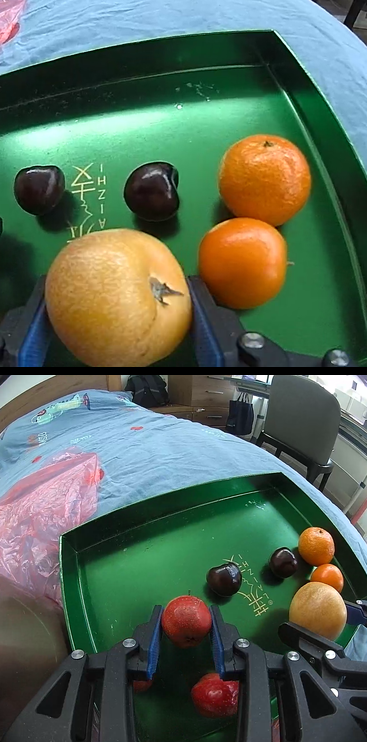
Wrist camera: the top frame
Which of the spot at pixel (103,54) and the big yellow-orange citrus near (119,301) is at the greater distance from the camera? In terms of distance to the camera, between the spot at pixel (103,54) and the big yellow-orange citrus near (119,301) the larger belongs to the spot at pixel (103,54).
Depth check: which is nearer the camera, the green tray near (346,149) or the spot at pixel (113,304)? Looking at the green tray near (346,149) and the spot at pixel (113,304), what sits nearer the lens is the spot at pixel (113,304).
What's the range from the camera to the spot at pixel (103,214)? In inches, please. Along the camera's viewing axis, the spot at pixel (103,214) is 6.3 in out.
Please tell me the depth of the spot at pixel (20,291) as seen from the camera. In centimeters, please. The depth of the spot at pixel (20,291) is 13.4 cm.
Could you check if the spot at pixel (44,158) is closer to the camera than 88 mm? No.
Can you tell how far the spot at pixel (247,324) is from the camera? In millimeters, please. The depth of the spot at pixel (247,324) is 127 mm.
